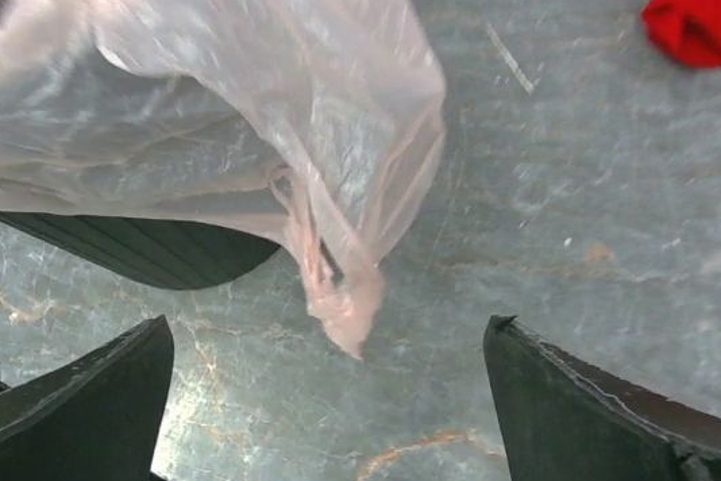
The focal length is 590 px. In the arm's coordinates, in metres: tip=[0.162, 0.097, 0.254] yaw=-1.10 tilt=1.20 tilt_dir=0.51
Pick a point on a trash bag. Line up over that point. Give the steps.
Trash bag: at (195, 80)
Spot straight below the gripper: (369, 404)
Offset right in the picture ≈ -0.036 m
Offset up in the picture ≈ 0.069 m
Picture right, in the arm's axes = (cos(yaw), sin(yaw)) = (cos(-1.10), sin(-1.10)) = (0.454, -0.891)
Picture up, in the arm's axes = (-sin(yaw), cos(yaw)) = (0.891, 0.454)
Move = offset right · picture right + offset up · picture up = -0.036 · (0.454, -0.891) + 0.069 · (0.891, 0.454) = (0.045, 0.063) m
Goal = tip + move = (0.162, 0.097) + (0.045, 0.063) = (0.207, 0.160) m
Distance to move = √(0.045² + 0.063²) = 0.077 m
Lined up before the move (within 0.02 m)? 0.077 ≥ 0.02, so no
